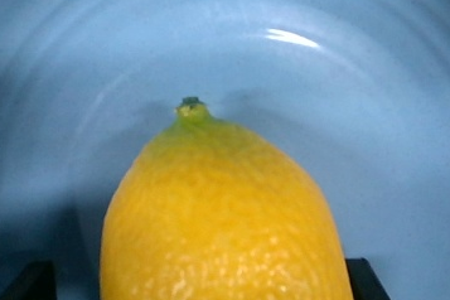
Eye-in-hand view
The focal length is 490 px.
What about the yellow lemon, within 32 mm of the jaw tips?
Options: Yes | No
No
